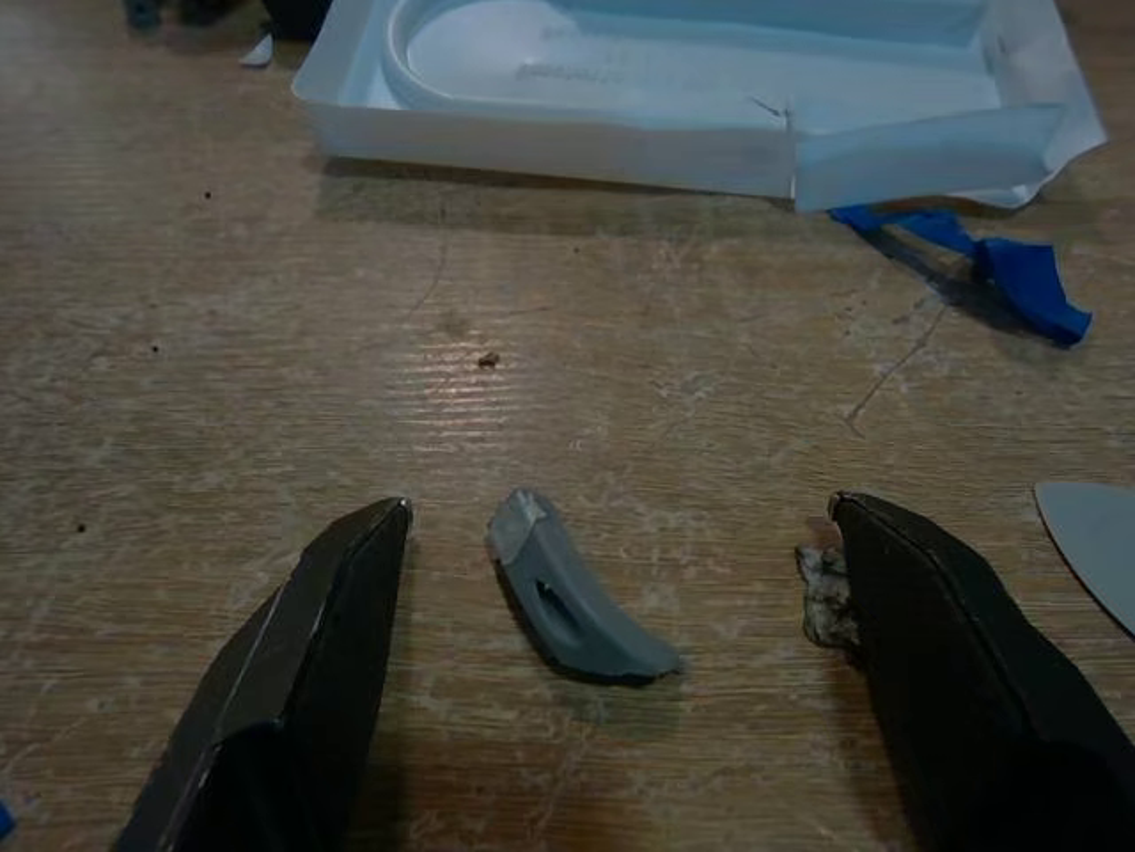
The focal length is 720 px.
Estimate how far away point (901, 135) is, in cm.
14.7
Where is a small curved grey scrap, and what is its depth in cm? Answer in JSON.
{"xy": [571, 602], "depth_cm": 9.5}
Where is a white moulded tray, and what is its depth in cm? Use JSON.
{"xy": [710, 105], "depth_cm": 16.5}
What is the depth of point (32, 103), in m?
0.19
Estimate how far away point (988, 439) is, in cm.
12.3
